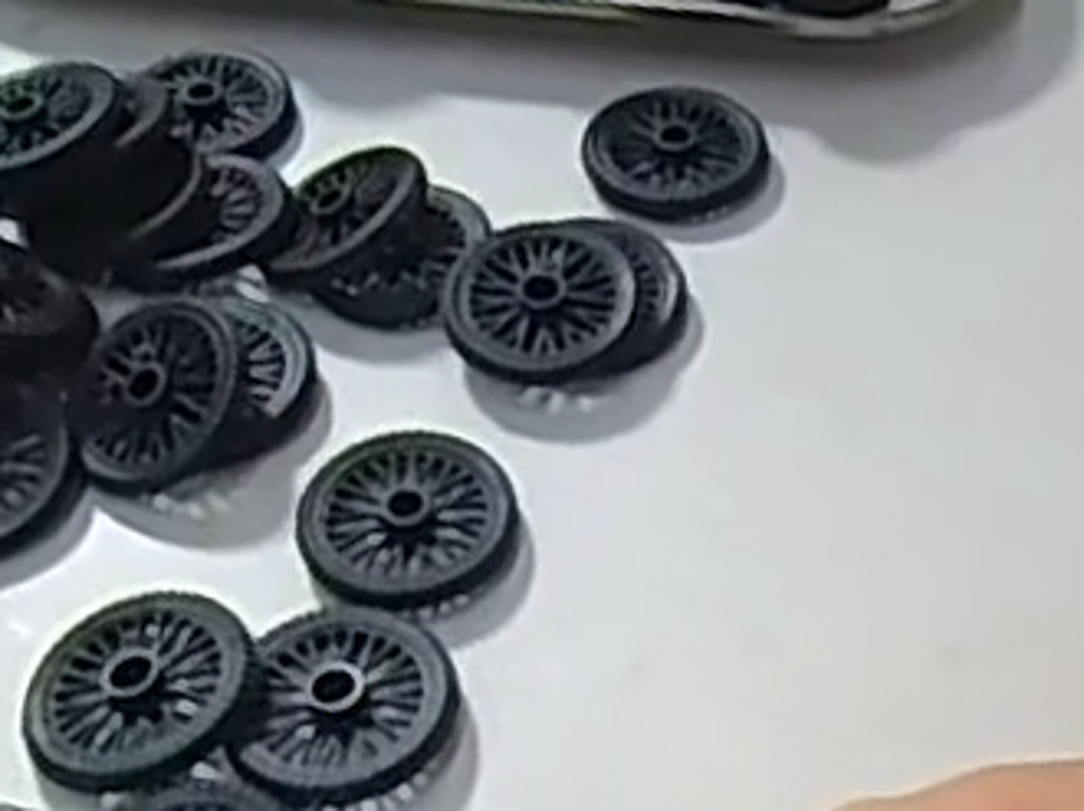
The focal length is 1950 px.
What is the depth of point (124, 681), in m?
0.316
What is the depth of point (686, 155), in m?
0.408
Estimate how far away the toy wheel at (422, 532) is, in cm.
34.4
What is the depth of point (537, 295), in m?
0.371
